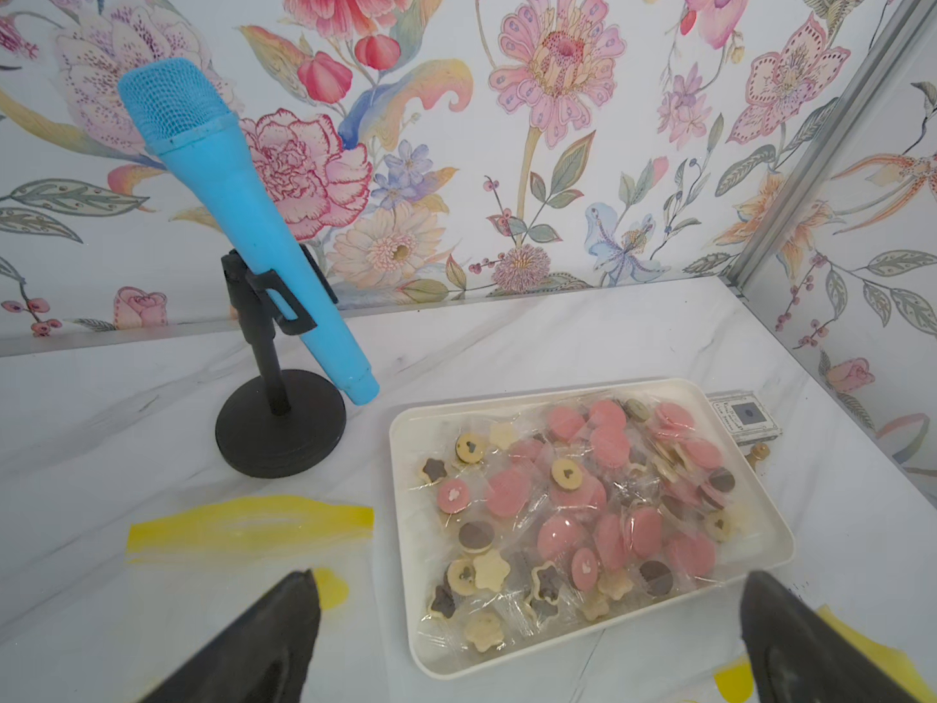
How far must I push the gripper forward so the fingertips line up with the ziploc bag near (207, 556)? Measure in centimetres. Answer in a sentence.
Along the gripper's pointing direction, the ziploc bag near (207, 556) lies ahead of the fingertips by 17.5 centimetres.
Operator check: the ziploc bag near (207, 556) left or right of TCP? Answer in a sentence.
From the hand's current position, the ziploc bag near (207, 556) is to the left.
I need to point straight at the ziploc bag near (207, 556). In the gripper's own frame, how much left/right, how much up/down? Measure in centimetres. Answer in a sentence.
In the gripper's frame, pointing the fingers straight at the ziploc bag near (207, 556) calls for a shift of 25.5 centimetres left and 20.1 centimetres down.
